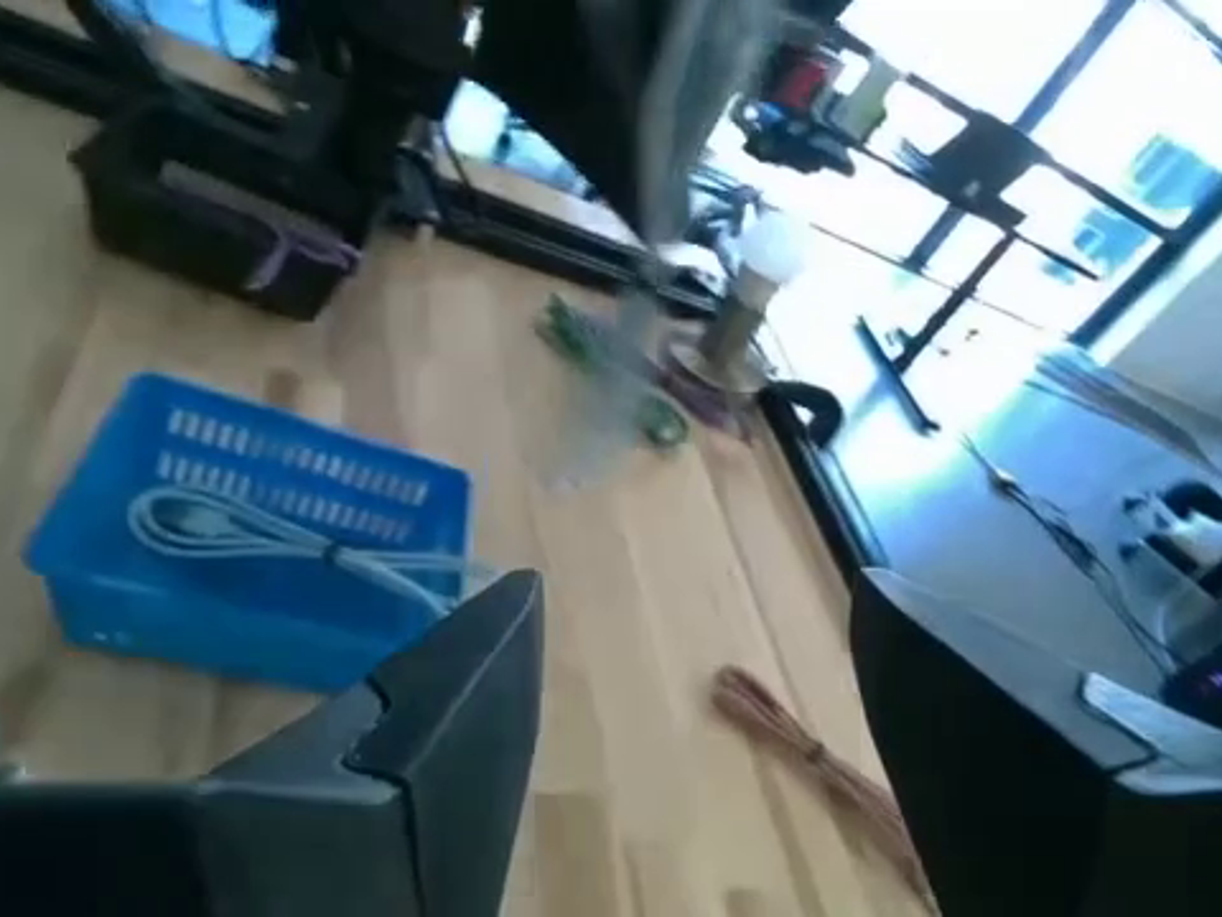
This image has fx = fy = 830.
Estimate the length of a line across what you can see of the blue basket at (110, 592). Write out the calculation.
Actual span ≈ 11.9 cm
Opposite edges: (213, 674), (290, 413)
Apparent span = √((290 - 213)² + (674 - 413)²) = 272 px
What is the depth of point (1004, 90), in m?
4.120
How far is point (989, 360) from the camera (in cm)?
423.7
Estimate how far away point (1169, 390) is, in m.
5.085
